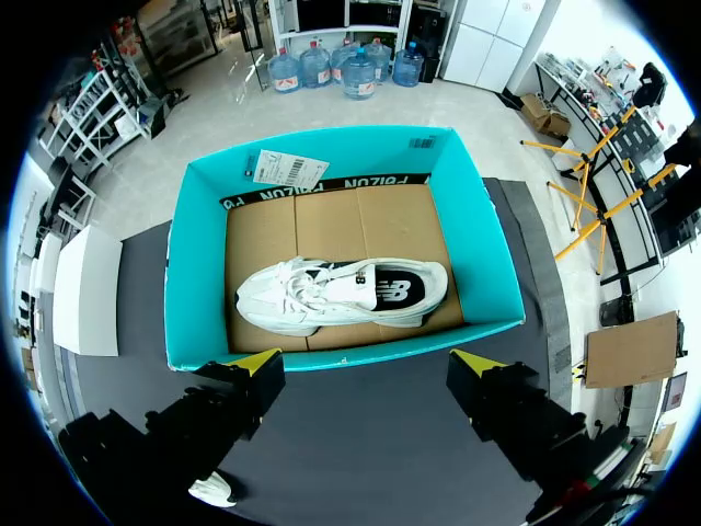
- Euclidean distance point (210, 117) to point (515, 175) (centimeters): 283
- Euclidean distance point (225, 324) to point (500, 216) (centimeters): 56
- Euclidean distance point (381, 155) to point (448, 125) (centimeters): 174
